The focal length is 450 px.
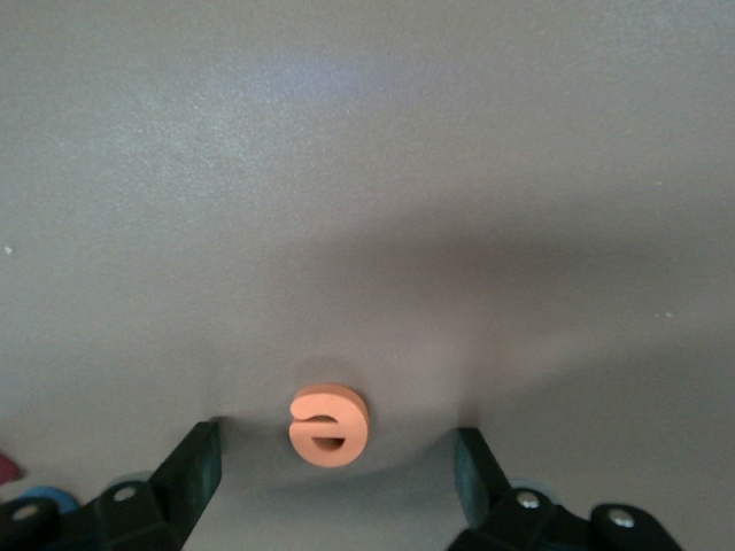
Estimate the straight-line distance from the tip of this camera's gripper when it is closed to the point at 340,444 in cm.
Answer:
2.0

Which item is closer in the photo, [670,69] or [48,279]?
[670,69]

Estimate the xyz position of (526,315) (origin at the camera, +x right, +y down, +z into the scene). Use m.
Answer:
(0.048, 0.012, 0.137)

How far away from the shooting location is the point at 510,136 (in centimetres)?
12.8

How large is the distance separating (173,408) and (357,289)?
0.076 metres

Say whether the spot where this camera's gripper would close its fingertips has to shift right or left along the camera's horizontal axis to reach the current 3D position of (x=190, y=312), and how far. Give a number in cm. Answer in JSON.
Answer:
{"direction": "left", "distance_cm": 4.8}

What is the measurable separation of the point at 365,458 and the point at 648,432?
3.61 inches

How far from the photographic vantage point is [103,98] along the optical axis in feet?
0.439

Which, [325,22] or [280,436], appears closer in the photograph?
[325,22]

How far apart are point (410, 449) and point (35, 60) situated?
0.169 metres

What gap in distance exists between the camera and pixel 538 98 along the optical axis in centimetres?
12.6

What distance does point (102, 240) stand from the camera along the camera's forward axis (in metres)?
0.142

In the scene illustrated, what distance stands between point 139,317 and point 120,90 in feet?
0.233

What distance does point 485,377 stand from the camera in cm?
14.1

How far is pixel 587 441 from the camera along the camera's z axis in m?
0.143

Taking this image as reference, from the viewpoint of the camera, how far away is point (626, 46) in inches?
4.82

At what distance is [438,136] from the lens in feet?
0.425

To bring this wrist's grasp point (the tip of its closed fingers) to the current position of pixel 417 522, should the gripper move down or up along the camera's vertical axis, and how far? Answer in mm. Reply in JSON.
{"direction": "down", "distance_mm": 25}

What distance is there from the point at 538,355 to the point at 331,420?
0.069m

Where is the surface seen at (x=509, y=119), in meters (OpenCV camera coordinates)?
(0.040, -0.045, 0.128)

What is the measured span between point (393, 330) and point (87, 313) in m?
0.101

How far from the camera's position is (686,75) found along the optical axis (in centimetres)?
12.3

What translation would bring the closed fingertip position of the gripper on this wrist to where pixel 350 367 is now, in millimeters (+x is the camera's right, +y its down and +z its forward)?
(4, -30, -20)

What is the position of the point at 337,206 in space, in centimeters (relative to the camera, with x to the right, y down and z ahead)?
(-1.0, -2.2, 13.5)
